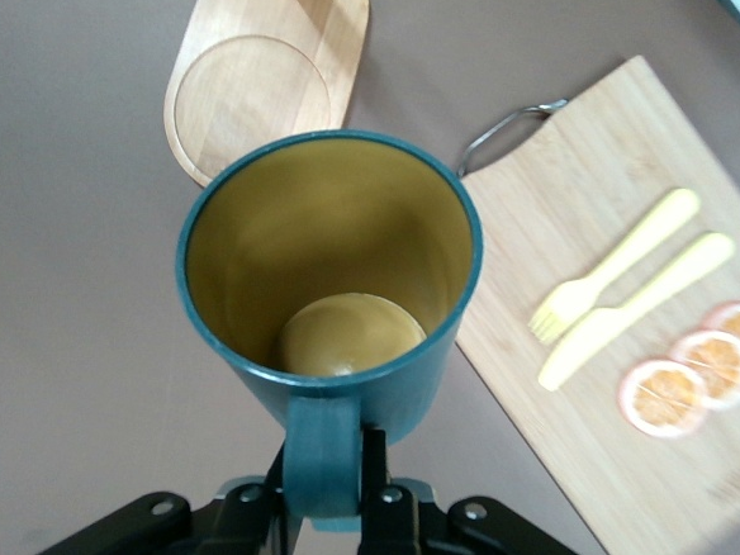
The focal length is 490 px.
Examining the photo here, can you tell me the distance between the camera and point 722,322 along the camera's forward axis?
0.367 meters

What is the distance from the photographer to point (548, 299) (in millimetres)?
368

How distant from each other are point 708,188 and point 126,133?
1.485 ft

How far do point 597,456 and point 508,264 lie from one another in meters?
0.162

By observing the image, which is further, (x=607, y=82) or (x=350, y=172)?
(x=607, y=82)

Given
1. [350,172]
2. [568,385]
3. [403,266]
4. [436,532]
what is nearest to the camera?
[436,532]

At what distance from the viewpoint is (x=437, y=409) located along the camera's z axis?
0.383 meters

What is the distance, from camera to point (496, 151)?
388 mm

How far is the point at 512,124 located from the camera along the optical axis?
1.279 ft

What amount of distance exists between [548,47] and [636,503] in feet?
1.189

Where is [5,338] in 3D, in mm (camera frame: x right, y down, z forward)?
(-288, 49, 381)

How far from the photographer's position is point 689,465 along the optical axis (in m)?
0.370

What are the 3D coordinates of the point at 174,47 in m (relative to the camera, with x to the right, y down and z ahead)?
(-0.155, -0.182, 0.390)

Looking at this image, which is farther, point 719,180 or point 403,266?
point 719,180

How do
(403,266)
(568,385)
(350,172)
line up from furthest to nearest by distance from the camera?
(568,385) > (403,266) > (350,172)

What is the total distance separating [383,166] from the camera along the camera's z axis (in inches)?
6.20

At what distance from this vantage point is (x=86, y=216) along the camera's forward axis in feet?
1.263

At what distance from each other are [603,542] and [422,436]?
0.162 m

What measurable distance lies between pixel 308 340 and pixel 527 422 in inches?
8.92

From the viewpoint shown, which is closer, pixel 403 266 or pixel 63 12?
pixel 403 266

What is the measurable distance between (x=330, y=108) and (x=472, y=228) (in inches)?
10.90

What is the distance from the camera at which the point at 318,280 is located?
0.215 meters

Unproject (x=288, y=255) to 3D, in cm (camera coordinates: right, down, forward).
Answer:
(-3.2, -0.9, 19.2)
